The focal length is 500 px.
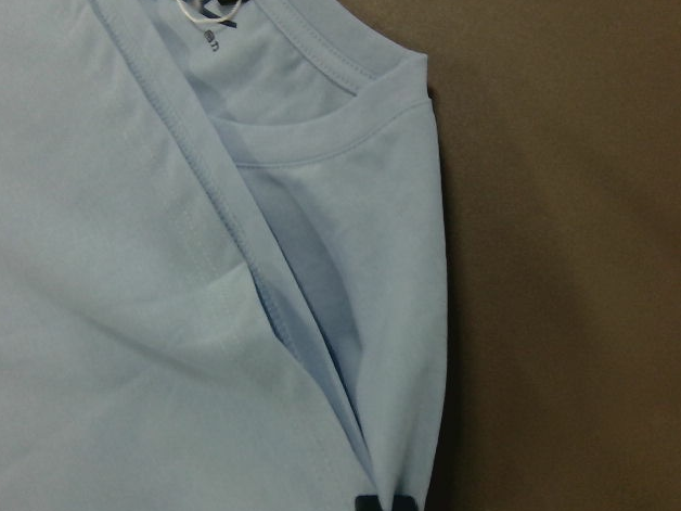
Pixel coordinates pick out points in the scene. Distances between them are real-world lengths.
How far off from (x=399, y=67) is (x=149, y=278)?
137 mm

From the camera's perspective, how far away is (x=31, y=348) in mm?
232

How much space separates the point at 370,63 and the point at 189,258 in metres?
0.110

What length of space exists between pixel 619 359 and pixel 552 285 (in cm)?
3.3

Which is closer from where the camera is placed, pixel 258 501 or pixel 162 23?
pixel 258 501

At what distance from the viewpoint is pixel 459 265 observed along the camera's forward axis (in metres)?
0.187

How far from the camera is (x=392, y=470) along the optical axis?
0.153 metres

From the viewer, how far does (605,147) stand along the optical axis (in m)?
0.177

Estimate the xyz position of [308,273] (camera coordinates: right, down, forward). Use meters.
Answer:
(-0.013, 0.007, 0.200)

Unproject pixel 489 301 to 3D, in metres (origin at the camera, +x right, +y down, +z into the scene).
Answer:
(0.054, 0.017, 0.183)

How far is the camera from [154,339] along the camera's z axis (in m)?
0.215

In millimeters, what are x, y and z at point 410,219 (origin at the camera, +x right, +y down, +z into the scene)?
(26, -14, 189)

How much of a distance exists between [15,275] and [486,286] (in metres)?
0.214

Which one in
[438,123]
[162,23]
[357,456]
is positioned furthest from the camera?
[162,23]

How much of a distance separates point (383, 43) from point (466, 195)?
0.232 feet

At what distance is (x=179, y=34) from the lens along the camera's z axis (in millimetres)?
226

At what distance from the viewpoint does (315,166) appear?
204 mm

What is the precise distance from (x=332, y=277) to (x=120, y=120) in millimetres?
124

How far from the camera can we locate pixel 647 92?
175mm

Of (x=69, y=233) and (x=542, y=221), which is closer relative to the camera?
(x=542, y=221)

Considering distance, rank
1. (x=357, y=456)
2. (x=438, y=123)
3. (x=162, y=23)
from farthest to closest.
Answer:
(x=162, y=23)
(x=438, y=123)
(x=357, y=456)

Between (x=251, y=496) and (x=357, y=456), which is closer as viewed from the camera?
(x=357, y=456)

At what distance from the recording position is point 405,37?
0.655 feet
